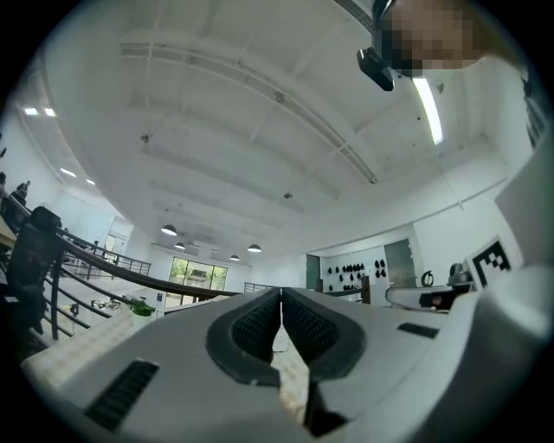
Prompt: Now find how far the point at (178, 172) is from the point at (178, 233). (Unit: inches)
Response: Around 165.2 inches.

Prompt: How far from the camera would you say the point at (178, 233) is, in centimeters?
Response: I'd estimate 591.1 centimeters.

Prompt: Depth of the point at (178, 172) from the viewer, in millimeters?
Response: I'd estimate 3111 millimeters.

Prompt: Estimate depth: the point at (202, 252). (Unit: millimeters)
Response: 6106 millimeters from the camera.

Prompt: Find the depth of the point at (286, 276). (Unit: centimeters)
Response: The camera is 532.5 centimeters from the point at (286, 276).

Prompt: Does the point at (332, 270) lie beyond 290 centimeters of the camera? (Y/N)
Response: Y.

